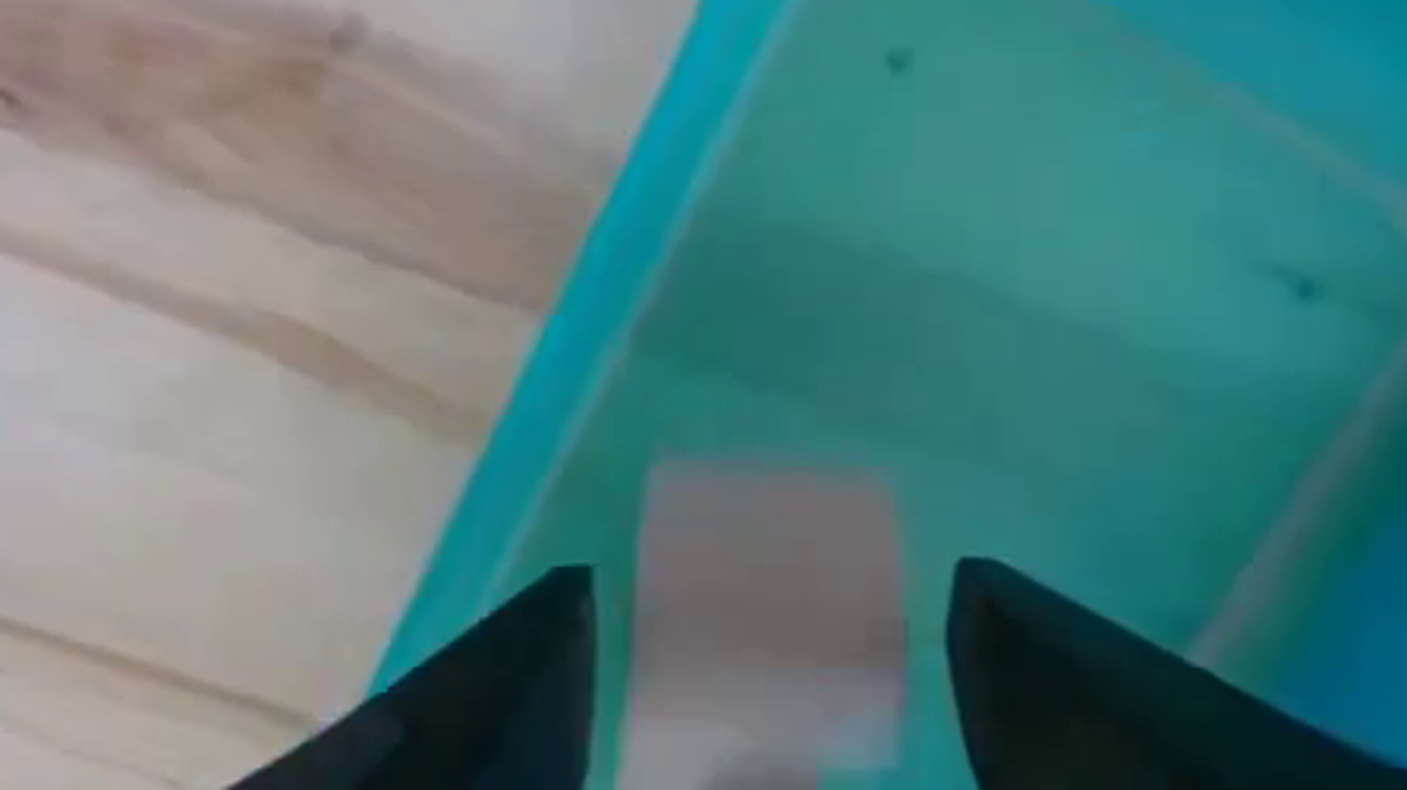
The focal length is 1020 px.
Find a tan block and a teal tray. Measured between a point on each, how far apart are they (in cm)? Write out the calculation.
Tan block: pixel (760, 662), depth ≈ 10.4 cm
Teal tray: pixel (1137, 275), depth ≈ 15.8 cm
Offset across the image ≈ 8.0 cm
Depth offset = 15.8 - 10.4 = 5.4 cm
Straight-line distance = √(offset across the image² + depth offset²) = √(8.0² + 5.4²) = 9.7 cm
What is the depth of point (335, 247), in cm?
15.8
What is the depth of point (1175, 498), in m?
0.167
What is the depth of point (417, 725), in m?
0.068
